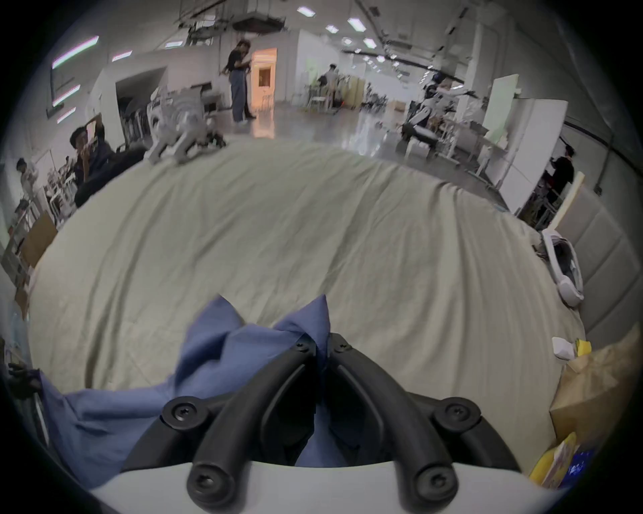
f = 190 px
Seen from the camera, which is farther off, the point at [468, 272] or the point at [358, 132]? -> point at [358, 132]
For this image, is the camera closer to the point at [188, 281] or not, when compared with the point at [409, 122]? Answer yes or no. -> yes
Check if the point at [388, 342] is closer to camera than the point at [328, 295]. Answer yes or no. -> yes
